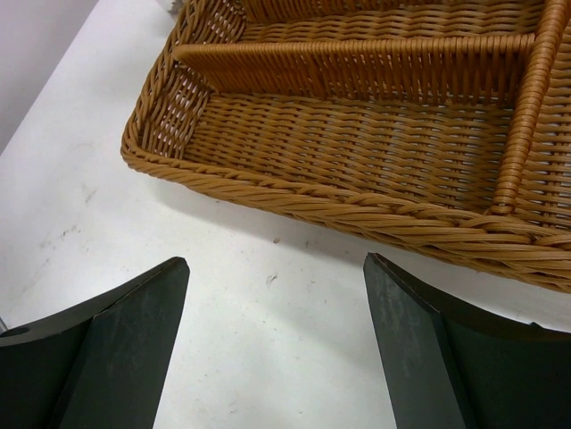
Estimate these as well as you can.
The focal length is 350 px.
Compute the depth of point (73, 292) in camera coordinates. 33.9 cm
